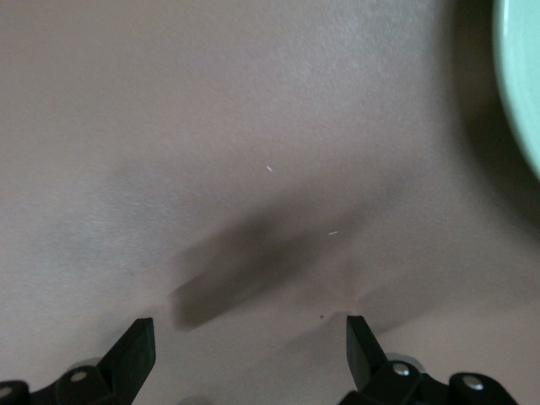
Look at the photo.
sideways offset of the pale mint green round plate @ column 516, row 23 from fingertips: 86 mm to the right.
